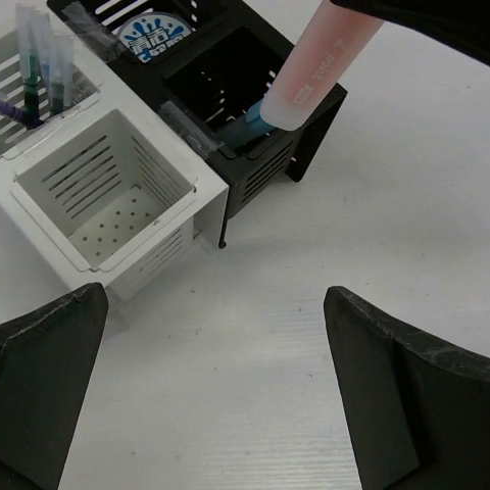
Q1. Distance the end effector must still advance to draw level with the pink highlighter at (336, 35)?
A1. Around 6.8 cm

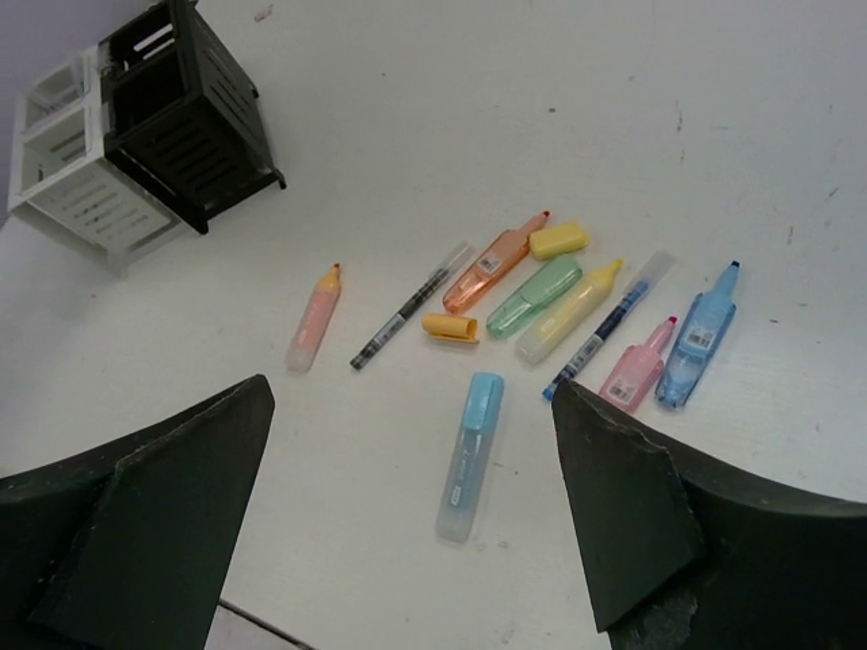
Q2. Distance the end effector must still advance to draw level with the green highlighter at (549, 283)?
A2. Around 20.4 cm

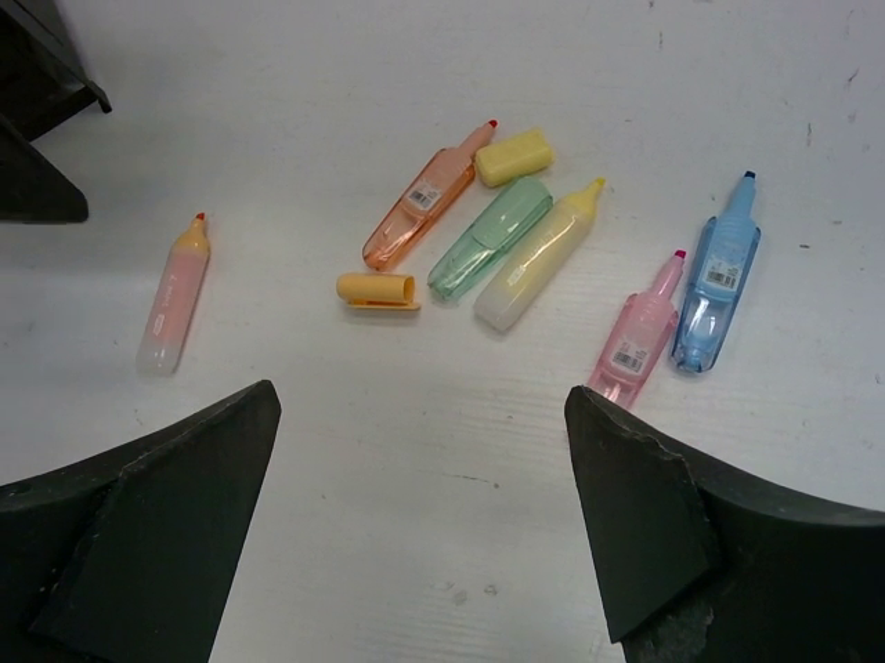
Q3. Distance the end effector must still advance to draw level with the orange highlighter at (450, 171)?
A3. Around 19.3 cm

